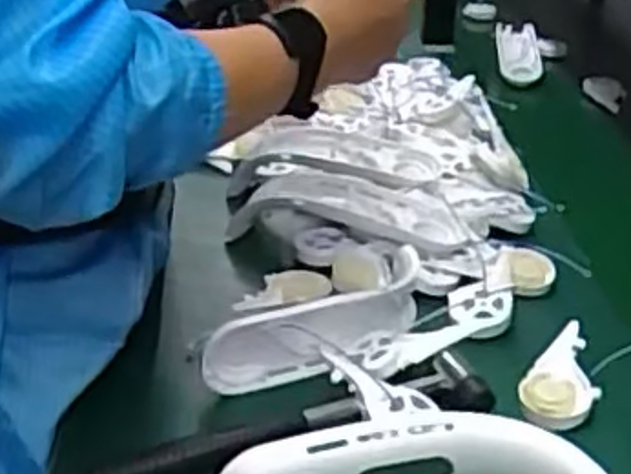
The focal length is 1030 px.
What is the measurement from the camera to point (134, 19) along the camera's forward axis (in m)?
0.49

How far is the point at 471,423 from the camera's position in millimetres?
568

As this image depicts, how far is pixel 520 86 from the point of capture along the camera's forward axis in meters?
1.30

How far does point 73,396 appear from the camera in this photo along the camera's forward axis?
638 mm

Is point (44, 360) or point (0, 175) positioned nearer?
point (0, 175)

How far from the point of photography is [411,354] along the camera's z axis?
0.68 meters

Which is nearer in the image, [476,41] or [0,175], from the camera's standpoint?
[0,175]

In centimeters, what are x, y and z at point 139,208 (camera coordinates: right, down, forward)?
(-12.0, -2.0, 70.1)

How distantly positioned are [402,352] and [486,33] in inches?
39.28

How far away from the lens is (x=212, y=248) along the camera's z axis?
0.86 metres

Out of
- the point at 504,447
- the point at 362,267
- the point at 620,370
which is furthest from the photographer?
the point at 362,267

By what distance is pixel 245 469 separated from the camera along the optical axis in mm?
543

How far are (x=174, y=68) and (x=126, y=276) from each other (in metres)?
0.21

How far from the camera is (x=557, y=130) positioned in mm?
1126

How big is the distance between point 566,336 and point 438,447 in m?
0.17

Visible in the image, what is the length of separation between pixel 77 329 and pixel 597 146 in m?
0.67

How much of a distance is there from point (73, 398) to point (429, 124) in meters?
0.49

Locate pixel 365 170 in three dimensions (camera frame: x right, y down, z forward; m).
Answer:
(0.043, -0.058, 0.883)

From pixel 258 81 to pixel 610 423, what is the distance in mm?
305

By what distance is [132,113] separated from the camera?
1.565 feet

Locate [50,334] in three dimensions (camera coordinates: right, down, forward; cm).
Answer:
(-15.9, 5.8, 61.9)

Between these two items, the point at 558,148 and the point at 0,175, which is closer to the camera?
the point at 0,175

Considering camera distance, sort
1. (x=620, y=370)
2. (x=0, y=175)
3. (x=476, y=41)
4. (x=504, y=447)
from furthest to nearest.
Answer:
(x=476, y=41) → (x=620, y=370) → (x=504, y=447) → (x=0, y=175)
